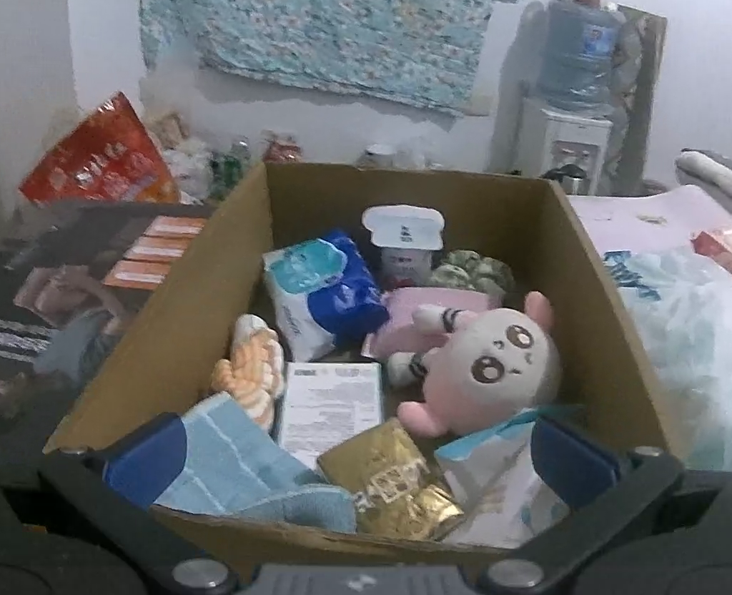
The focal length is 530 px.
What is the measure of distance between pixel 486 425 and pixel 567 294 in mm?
132

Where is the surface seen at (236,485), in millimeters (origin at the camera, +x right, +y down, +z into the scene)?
(-74, 108, 286)

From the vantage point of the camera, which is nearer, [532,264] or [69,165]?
[532,264]

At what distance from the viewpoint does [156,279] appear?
2.006ft

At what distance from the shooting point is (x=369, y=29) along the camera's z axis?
183.7 cm

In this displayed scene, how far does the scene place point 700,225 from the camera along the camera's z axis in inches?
27.32

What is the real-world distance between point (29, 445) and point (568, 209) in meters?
0.513

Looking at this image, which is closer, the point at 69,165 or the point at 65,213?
the point at 65,213

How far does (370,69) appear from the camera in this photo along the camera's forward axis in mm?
1913

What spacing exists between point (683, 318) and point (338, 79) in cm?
185.8

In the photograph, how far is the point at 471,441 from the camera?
0.952 ft

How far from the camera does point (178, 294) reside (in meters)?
0.327

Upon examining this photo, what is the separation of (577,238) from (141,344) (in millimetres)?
316

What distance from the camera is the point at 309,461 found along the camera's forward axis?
0.321 meters

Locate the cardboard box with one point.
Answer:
(605, 264)

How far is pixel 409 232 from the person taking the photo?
48.9cm

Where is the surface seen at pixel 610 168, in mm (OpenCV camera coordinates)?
(964, -505, 1898)

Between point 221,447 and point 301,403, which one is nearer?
point 221,447
